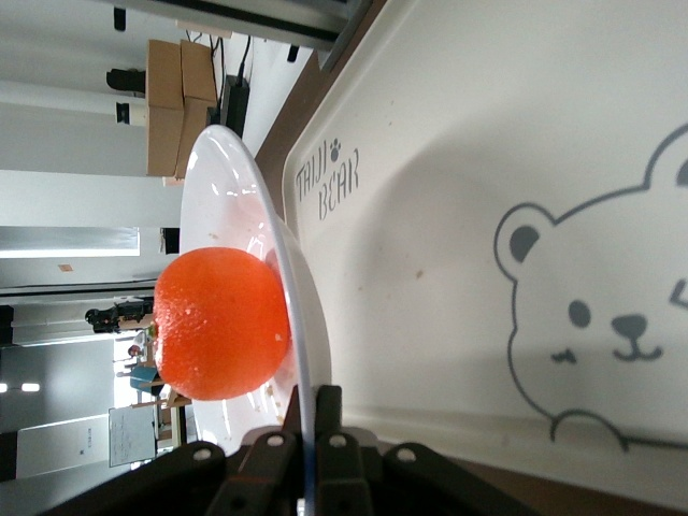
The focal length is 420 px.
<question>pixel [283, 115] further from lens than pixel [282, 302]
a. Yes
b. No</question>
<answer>a</answer>
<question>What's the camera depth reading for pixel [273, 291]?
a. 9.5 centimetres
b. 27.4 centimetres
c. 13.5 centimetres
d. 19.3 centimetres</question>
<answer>d</answer>
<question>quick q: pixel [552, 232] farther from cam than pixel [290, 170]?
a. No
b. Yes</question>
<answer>a</answer>
